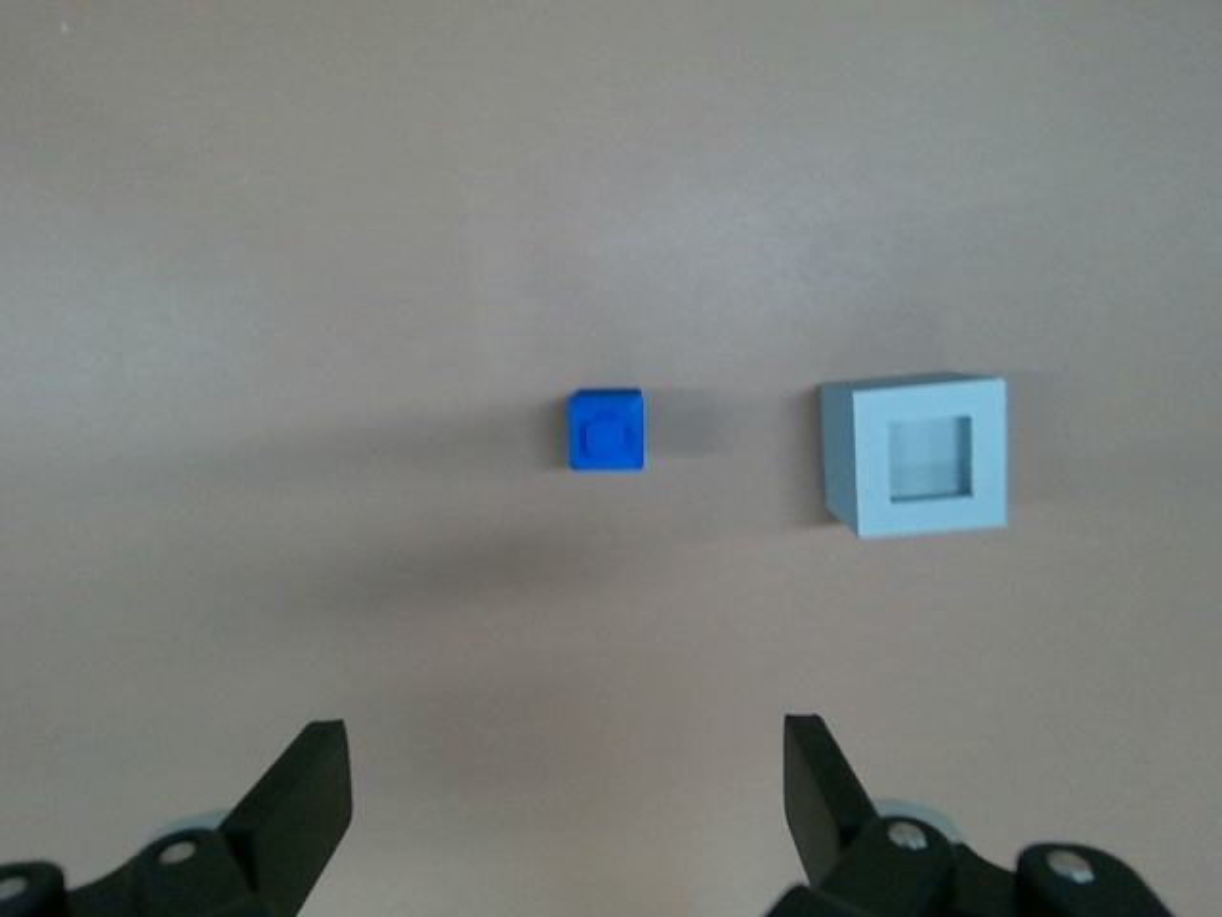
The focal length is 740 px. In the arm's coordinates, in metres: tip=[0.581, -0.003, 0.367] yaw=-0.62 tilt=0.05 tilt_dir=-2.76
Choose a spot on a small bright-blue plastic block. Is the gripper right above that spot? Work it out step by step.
Small bright-blue plastic block: pixel (604, 415)
Going straight down, the gripper lands at: (619, 462)
Gap right in the picture ≈ -0.009 m
Gap up in the picture ≈ 0.029 m
Picture right, in the arm's axes = (cos(yaw), sin(yaw)) = (cos(-0.62), sin(-0.62)) = (0.814, -0.581)
Picture up, in the arm's axes = (-sin(yaw), cos(yaw)) = (0.581, 0.814)
Move = gap right × picture right + gap up × picture up = -0.009 × (0.814, -0.581) + 0.029 × (0.581, 0.814) = (0.010, 0.029) m
New position = tip + move = (0.581, -0.003) + (0.010, 0.029) = (0.591, 0.026) m
Distance to move = √(0.010² + 0.029²) = 0.031 m
Lined up (within 0.02 m)? 0.031 ≥ 0.02, so no
